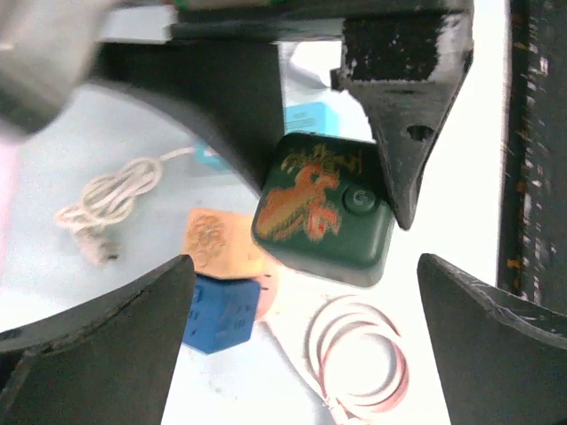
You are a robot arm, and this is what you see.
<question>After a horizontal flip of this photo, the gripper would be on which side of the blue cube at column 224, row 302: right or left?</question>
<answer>Left.</answer>
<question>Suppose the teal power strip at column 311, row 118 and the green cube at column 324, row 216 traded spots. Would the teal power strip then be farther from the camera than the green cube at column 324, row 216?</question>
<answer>No.</answer>
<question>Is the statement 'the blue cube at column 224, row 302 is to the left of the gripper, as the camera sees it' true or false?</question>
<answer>True.</answer>
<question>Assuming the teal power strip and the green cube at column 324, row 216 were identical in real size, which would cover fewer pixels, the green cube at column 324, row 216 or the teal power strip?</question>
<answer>The teal power strip.</answer>
